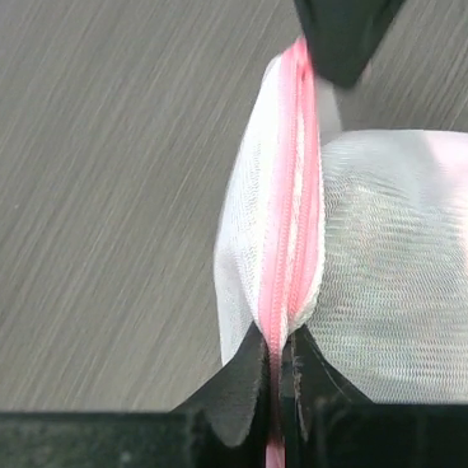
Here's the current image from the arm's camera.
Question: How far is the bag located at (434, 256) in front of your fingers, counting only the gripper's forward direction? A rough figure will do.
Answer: 2 inches.

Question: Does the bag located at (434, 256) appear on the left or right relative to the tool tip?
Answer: Right.

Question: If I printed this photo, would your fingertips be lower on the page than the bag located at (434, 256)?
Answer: Yes.

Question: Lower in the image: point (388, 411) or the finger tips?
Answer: Point (388, 411).

